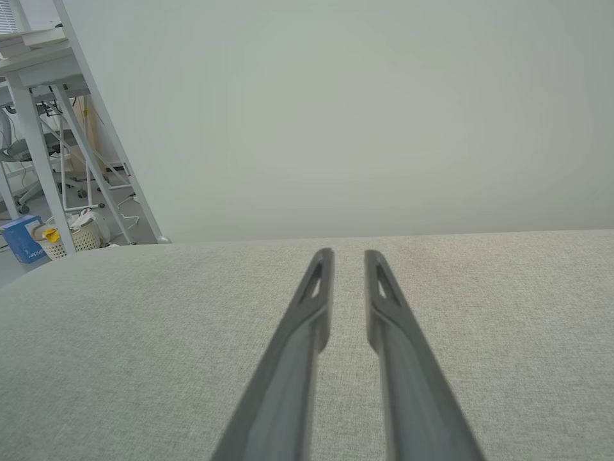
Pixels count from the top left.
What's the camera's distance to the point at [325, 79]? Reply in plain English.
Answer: It's roughly 530 millimetres from the lens.
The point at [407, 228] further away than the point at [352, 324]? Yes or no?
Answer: Yes
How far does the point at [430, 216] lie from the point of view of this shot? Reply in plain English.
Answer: Looks like 583 millimetres.
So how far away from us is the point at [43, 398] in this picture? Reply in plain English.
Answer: About 280 millimetres.
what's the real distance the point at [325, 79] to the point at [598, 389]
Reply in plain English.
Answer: Estimated: 525 millimetres.
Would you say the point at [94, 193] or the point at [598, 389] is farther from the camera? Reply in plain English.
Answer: The point at [94, 193], I'd say.
